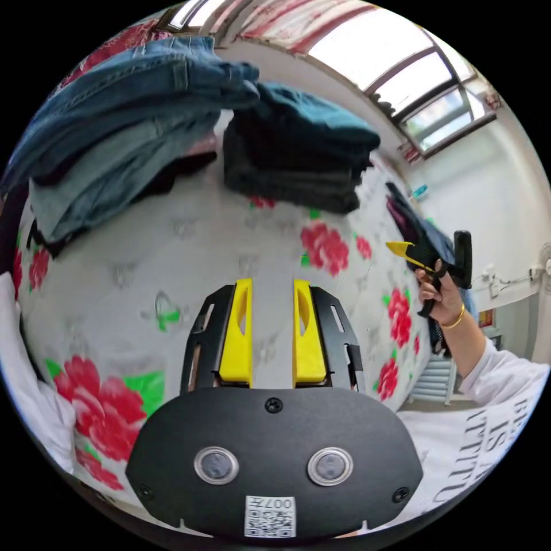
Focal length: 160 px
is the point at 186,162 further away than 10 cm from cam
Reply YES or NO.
YES
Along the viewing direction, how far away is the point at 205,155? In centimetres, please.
About 23.1 cm.
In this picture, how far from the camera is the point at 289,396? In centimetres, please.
Estimated at 4.9 cm.
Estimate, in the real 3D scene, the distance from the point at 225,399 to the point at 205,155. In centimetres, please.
Looks like 35.0 cm.
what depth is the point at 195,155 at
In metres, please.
I'd estimate 0.222 m.
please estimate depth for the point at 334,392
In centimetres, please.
Around 5.0 cm.
